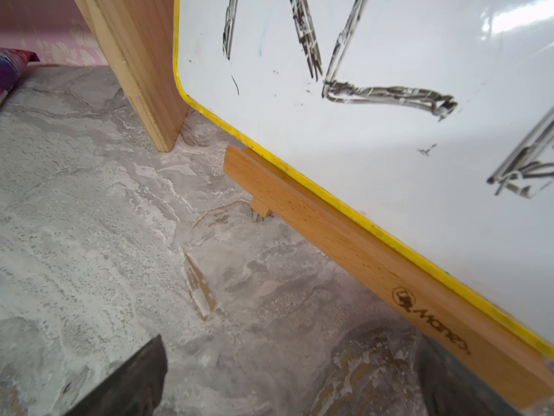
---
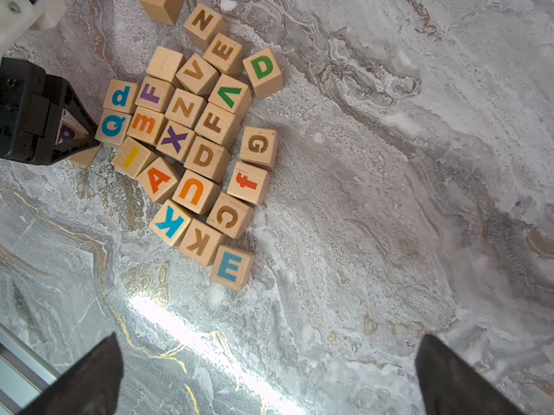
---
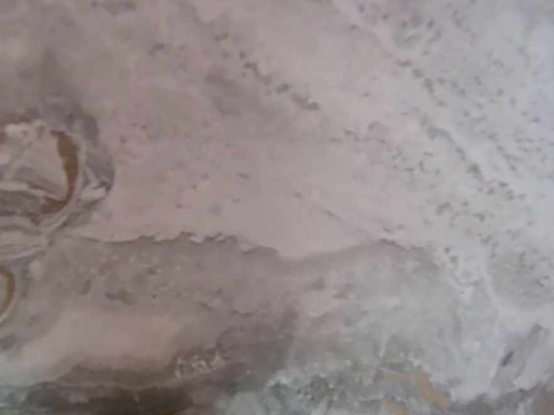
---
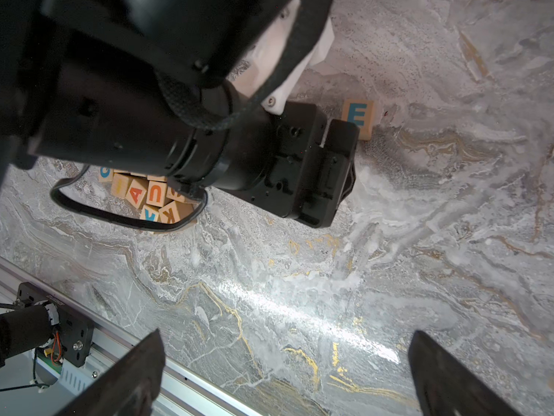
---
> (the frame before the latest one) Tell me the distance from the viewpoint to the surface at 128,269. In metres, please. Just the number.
0.083
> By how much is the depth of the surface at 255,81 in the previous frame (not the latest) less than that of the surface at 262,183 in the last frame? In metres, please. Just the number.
0.080
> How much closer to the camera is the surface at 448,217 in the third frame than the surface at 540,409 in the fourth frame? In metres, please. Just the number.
0.090
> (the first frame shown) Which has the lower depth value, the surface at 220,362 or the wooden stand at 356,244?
wooden stand at 356,244
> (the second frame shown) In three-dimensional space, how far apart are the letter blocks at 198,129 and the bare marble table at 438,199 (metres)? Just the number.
0.230
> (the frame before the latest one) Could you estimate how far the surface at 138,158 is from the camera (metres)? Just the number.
0.077
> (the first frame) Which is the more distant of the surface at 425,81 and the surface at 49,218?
surface at 49,218
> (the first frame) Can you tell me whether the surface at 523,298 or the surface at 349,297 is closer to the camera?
surface at 523,298
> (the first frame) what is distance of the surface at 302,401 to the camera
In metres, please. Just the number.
0.141
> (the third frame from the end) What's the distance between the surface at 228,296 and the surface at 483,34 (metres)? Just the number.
0.346
